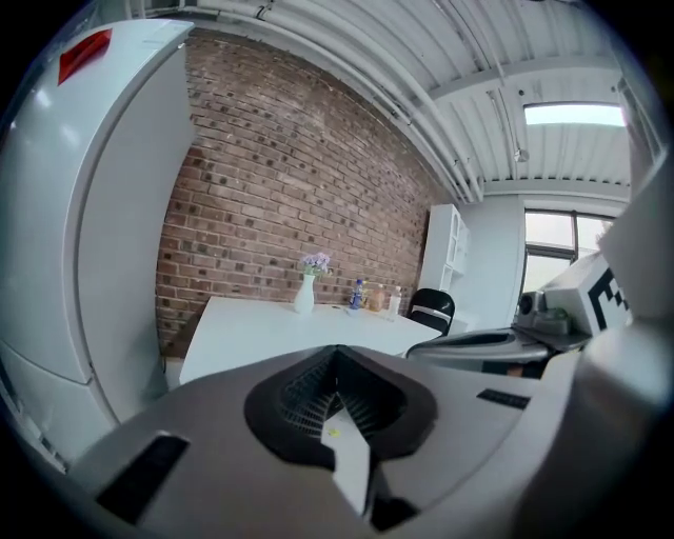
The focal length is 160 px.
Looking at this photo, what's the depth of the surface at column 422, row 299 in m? 1.516m
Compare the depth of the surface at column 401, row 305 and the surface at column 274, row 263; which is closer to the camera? the surface at column 274, row 263
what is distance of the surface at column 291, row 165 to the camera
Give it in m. 0.829m
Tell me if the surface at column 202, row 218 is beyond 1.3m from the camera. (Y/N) N
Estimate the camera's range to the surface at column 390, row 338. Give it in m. 0.719m
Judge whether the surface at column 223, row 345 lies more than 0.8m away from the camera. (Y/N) N
